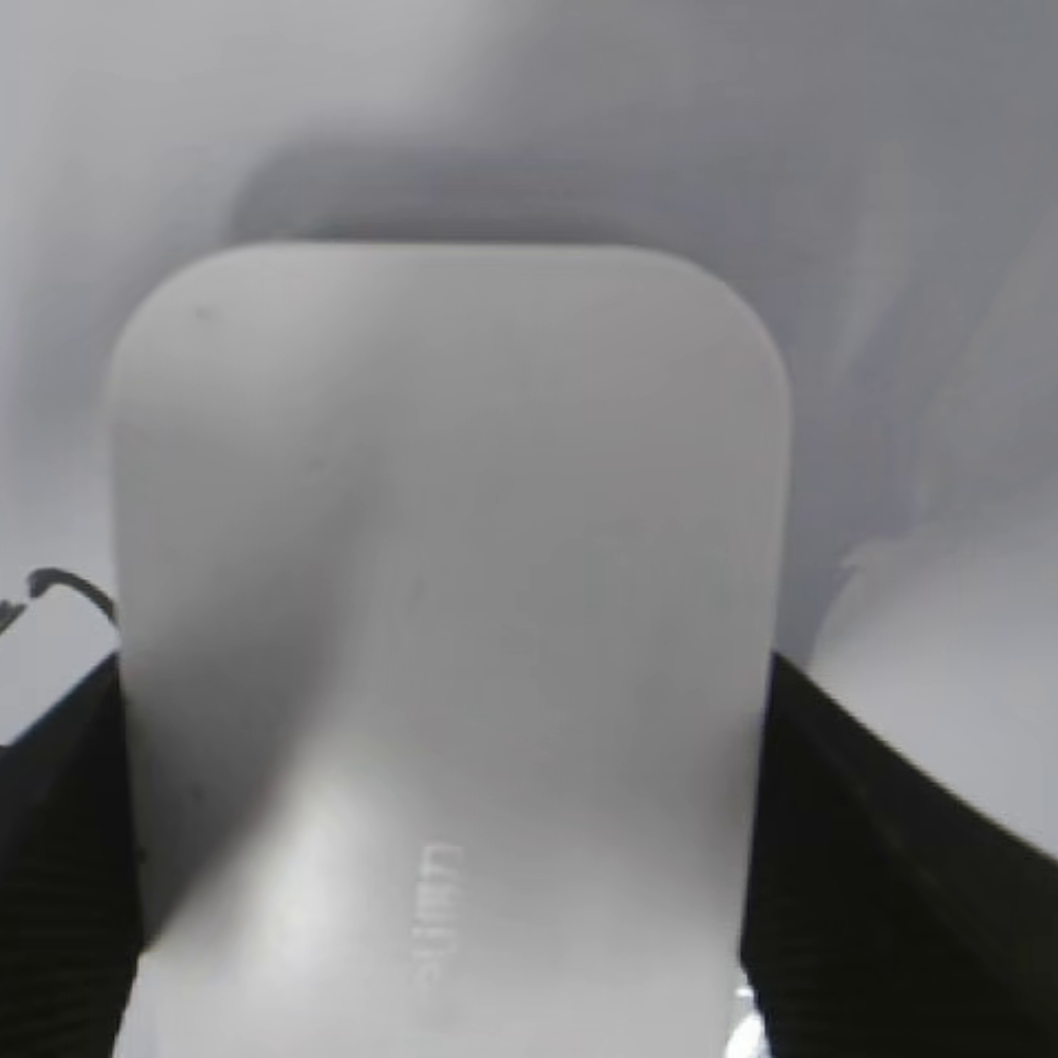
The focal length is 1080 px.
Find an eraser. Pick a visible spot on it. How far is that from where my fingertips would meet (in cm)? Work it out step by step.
Where the fingertips would meet: at (437, 714), depth: about 12.1 cm
Eraser: at (444, 664), depth: about 9.9 cm
Forward = object depth - fingertip depth = 9.9 - 12.1 = -2.2 cm
Right of the fingertips: about 0.1 cm
Down from the fingertips: about -0.9 cm
Distance = sqrt(forward^2 + right^2 + down^2) = sqrt((-2.2)^2 + 0.1^2 + (-0.9)^2) = 2.4 cm
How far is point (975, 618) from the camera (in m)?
0.137
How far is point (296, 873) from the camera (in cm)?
10.2
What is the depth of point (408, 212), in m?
0.128
